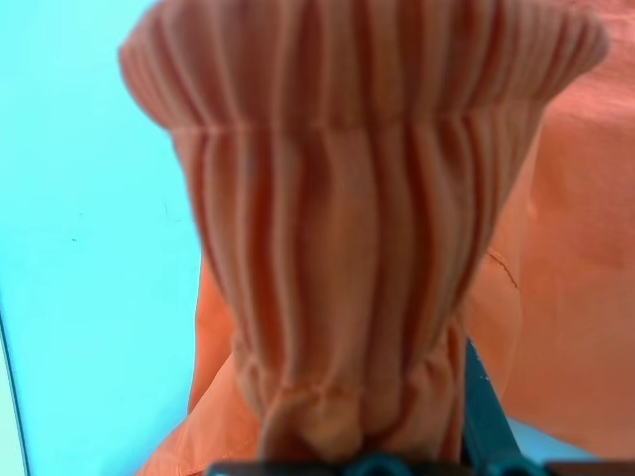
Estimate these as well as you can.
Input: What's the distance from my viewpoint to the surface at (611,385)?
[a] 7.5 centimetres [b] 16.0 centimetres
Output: b
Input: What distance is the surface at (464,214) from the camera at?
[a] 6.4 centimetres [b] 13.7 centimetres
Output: a
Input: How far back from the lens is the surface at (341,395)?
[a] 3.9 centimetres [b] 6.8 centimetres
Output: b
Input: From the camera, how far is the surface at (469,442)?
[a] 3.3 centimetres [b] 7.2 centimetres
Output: b
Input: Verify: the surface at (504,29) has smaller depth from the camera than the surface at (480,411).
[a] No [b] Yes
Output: b
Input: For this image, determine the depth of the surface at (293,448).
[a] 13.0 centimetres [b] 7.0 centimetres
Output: b
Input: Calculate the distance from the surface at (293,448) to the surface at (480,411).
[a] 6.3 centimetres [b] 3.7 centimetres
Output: b
